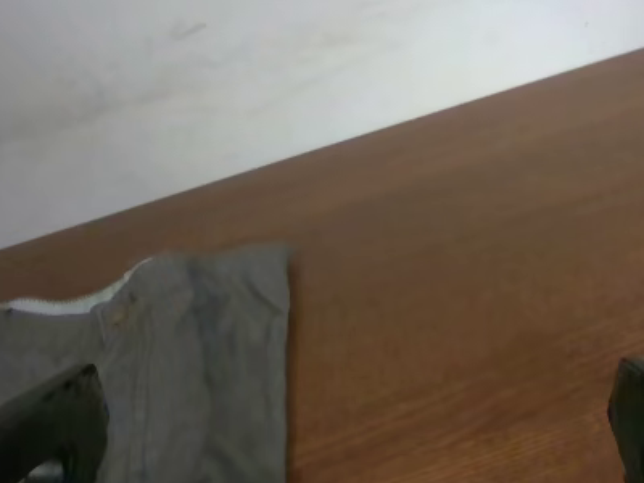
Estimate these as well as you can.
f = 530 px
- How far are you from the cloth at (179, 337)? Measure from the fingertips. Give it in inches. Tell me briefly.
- Around 9.8 inches to the cloth at (179, 337).
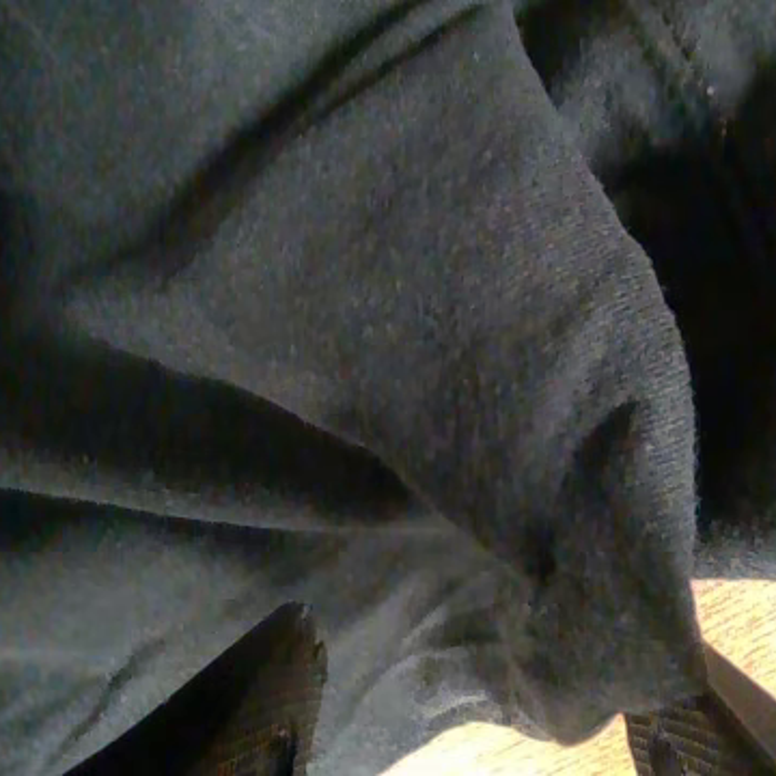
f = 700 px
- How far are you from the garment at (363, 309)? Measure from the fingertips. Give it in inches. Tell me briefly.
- Around 1.9 inches to the garment.
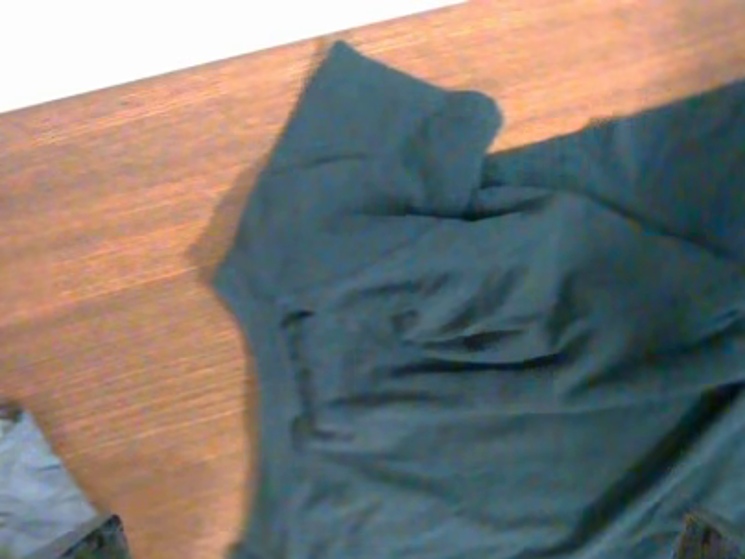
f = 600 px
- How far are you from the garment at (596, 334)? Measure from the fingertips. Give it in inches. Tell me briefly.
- Around 14.8 inches to the garment at (596, 334).
